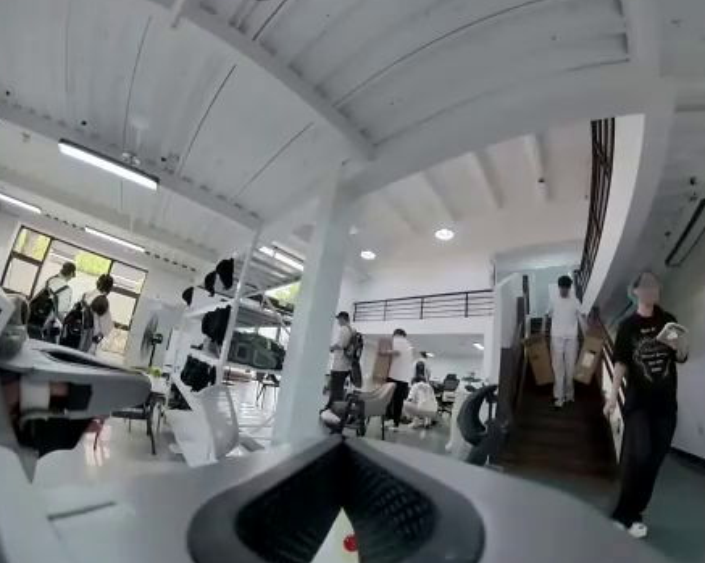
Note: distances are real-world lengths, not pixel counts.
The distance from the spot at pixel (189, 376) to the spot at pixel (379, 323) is 4.98 m.
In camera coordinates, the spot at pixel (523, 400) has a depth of 2.40 m.
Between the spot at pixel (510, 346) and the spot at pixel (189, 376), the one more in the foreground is the spot at pixel (189, 376).
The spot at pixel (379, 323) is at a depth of 6.11 m.
